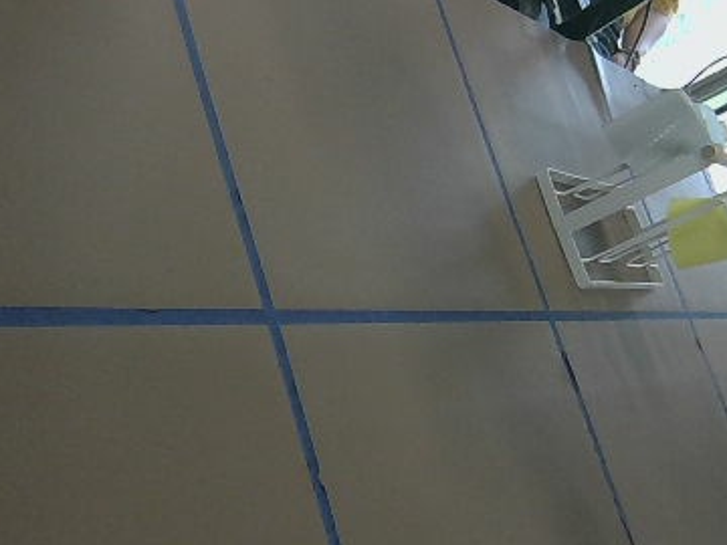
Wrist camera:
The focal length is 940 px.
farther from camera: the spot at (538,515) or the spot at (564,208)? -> The spot at (564,208)
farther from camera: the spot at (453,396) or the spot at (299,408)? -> The spot at (453,396)
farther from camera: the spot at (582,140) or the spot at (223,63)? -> The spot at (582,140)
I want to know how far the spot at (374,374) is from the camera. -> 64.0cm
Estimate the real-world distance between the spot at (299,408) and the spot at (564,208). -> 53.7cm
